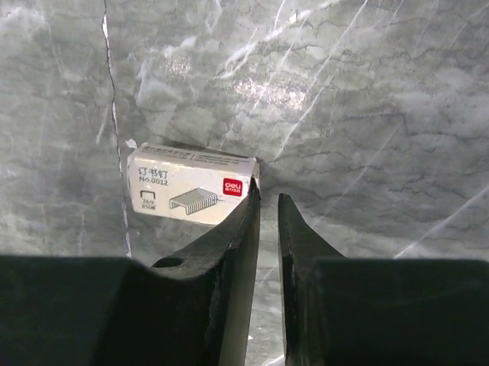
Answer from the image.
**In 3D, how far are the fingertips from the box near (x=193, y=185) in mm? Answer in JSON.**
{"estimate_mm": 34}

